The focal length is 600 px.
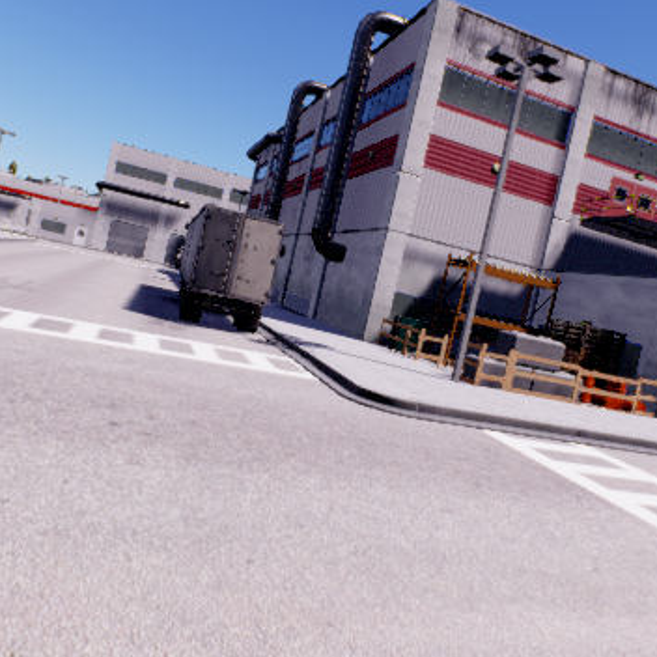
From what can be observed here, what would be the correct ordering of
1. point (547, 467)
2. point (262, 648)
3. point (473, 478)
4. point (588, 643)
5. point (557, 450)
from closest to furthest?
1. point (262, 648)
2. point (588, 643)
3. point (473, 478)
4. point (547, 467)
5. point (557, 450)

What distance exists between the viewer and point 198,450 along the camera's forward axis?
733 centimetres

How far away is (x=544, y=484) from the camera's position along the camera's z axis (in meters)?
9.34

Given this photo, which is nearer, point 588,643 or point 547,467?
point 588,643

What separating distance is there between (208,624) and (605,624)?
11.1ft

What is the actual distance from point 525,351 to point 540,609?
570 inches

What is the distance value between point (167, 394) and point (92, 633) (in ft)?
20.7

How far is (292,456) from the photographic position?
26.0 feet

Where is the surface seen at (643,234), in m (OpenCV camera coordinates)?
(15.14, -4.59, 28.16)

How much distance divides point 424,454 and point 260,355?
7.81m

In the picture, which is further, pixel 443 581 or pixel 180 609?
pixel 443 581

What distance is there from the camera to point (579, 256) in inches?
1120

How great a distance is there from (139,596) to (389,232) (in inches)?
876

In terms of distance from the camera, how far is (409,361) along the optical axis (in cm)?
2142

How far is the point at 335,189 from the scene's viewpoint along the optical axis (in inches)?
1167

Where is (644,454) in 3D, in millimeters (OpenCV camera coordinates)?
(7528, 2953, 14185)

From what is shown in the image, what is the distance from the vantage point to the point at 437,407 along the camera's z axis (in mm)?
12883

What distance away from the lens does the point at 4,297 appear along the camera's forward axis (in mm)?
16750

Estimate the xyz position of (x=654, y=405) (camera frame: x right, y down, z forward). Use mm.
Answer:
(11297, 2629, 20583)

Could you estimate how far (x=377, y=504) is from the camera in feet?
22.4

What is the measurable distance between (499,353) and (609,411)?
406cm

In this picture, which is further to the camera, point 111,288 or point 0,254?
point 0,254

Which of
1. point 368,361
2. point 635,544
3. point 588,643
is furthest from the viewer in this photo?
point 368,361
